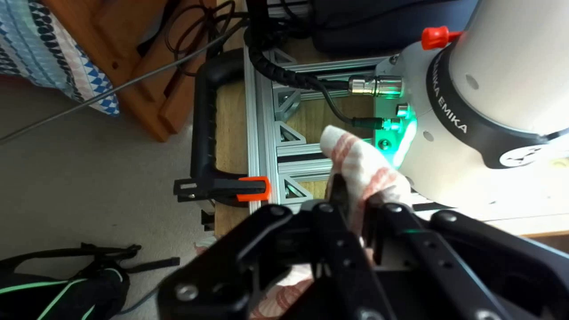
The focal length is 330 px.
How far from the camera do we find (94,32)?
833mm

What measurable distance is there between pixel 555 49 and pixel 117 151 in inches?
55.28

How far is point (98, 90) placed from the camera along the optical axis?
3.103ft

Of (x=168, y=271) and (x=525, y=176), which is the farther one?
(x=168, y=271)

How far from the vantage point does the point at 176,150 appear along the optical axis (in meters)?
1.302

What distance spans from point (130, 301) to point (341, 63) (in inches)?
41.15

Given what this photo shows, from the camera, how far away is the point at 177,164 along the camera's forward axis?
1276mm

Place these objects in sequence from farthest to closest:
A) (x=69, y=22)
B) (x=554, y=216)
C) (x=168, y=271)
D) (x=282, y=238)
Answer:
(x=168, y=271) > (x=69, y=22) > (x=554, y=216) > (x=282, y=238)

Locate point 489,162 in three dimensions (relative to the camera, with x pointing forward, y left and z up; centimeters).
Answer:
(28.3, -17.6, 0.0)

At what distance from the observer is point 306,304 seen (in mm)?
83

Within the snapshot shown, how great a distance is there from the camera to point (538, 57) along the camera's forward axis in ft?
0.670

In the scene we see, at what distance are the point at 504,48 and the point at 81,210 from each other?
1387mm

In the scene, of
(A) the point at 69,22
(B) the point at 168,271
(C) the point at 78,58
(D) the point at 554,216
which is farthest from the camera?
(B) the point at 168,271

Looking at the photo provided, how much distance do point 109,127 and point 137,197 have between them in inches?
14.03

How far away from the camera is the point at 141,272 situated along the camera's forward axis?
1.112 metres

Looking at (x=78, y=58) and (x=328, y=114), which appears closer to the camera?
(x=328, y=114)

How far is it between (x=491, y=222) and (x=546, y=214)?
2.26 inches

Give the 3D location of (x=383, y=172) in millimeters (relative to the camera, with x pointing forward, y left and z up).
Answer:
(147, -44, -5)

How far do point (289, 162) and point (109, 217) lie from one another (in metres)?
1.060

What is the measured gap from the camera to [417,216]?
125mm

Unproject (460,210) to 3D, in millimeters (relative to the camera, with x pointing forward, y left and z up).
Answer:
(368, -197, -55)

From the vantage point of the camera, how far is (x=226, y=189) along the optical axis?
36.9 cm

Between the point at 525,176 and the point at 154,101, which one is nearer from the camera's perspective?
the point at 525,176
